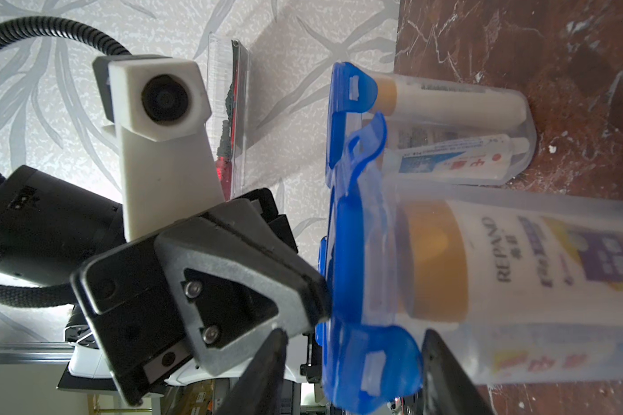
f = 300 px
Q: In the tool frame, what's the up-or-down component of the offset to the clasp from the tool axis? Tell me briefly.
A: Jog 0.7 centimetres down.
Q: Could you tell me how far to the left or right the clasp is from the fingers? Tell me briefly.
A: For the clasp: 0.6 centimetres to the right.
Q: How far off is the clasp from whoever took this picture? Tell me briefly.
A: It's about 9.5 centimetres away.
